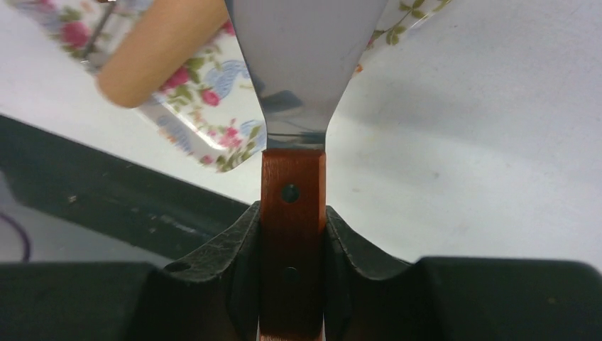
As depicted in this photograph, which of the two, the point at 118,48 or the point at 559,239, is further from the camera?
the point at 559,239

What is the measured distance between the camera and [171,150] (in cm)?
25.5

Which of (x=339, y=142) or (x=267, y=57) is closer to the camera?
(x=267, y=57)

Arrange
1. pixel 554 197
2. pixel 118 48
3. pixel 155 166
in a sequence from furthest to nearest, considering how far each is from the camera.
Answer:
pixel 155 166
pixel 554 197
pixel 118 48

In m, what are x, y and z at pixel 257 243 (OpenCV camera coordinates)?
(-0.014, 0.024, 0.102)

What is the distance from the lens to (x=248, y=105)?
0.21 m

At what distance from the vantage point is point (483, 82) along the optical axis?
16.7 centimetres

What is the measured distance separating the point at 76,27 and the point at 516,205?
1.046 feet

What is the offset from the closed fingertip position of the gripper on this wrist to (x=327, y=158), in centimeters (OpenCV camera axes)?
(2.4, -2.7, 7.3)

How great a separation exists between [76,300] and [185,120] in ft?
0.69

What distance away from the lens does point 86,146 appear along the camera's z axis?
27.5cm

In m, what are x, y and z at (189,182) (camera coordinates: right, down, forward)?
(-0.097, 0.011, 0.273)

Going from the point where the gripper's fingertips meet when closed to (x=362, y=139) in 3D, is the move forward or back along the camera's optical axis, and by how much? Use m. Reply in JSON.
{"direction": "forward", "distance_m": 0.057}

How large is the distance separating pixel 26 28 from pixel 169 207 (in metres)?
0.17

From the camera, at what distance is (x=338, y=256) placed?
0.271 feet

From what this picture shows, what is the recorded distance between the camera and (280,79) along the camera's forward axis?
0.11m

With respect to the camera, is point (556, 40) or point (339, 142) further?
point (339, 142)

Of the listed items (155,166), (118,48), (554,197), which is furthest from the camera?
(155,166)

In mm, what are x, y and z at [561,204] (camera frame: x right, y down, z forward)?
(175, 23, 202)

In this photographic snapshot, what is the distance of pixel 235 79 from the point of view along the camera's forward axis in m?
0.20

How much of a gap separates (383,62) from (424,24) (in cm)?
2.7

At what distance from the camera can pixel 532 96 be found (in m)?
0.17

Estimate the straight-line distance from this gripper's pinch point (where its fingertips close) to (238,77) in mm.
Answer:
96

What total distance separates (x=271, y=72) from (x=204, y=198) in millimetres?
196

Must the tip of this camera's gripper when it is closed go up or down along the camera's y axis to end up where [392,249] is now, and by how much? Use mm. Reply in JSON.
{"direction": "down", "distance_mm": 50}

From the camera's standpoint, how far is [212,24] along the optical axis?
0.15 meters

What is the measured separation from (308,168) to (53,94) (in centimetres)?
25.2
